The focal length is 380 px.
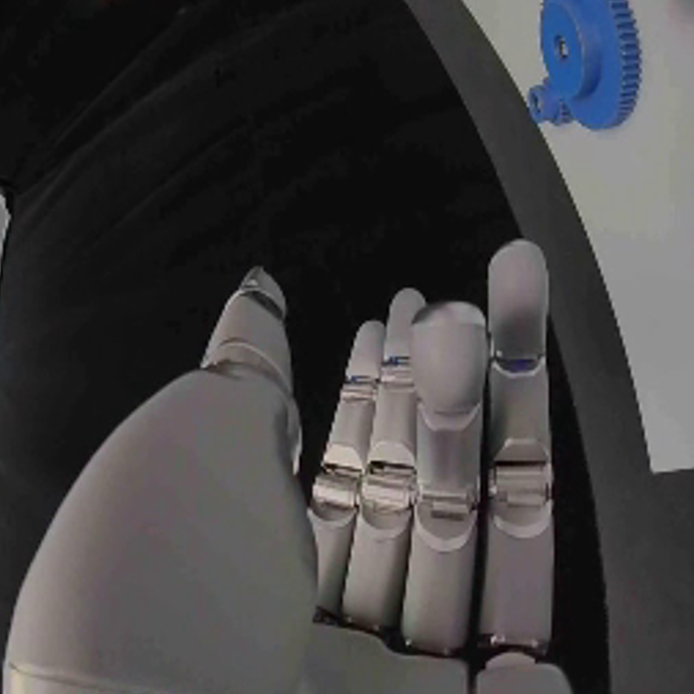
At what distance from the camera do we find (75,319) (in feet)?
2.29

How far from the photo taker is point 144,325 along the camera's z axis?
0.62 m

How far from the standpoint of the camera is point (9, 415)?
0.77 m

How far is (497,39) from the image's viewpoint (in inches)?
9.07

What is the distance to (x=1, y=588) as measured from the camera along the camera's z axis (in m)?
0.67

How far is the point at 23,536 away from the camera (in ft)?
2.15
